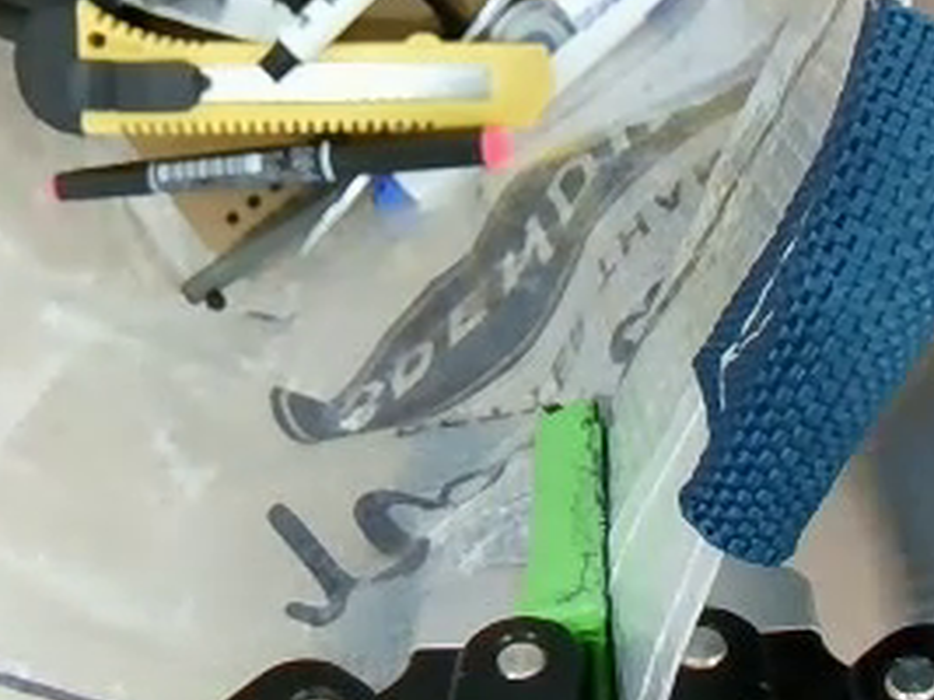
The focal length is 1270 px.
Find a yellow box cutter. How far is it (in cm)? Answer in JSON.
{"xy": [103, 71], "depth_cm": 30.3}
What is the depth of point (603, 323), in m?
0.191
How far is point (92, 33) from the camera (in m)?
0.306
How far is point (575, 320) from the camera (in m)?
0.203
